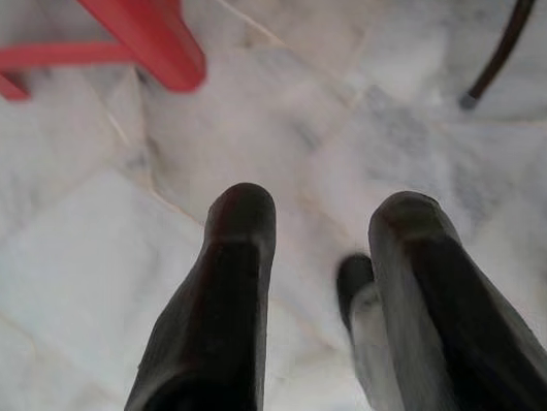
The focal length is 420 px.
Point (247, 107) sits 66.1cm from the camera.
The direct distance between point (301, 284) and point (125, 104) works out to 39.8cm.
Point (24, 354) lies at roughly 67.2cm from the camera.
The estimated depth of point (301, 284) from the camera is 63.9cm.
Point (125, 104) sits 67.7cm from the camera.
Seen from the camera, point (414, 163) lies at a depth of 63.7cm.
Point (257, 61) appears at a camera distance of 66.3cm.
